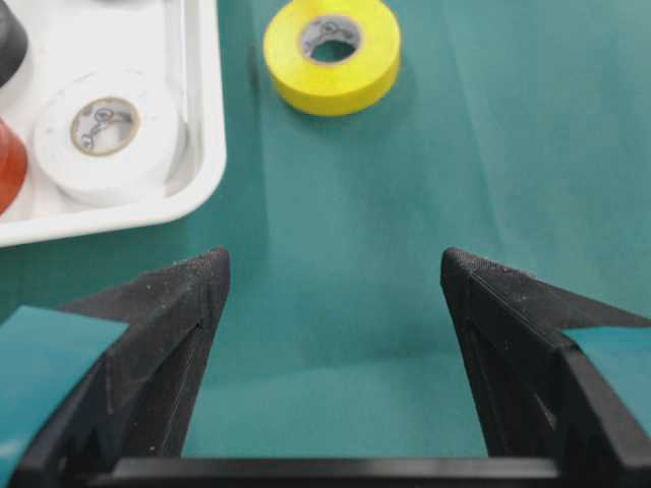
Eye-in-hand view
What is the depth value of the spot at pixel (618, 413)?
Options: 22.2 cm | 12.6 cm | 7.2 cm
7.2 cm
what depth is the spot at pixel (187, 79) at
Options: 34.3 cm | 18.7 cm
34.3 cm
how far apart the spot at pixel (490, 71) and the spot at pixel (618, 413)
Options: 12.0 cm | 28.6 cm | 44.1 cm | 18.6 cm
28.6 cm
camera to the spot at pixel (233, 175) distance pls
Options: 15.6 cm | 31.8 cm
31.8 cm
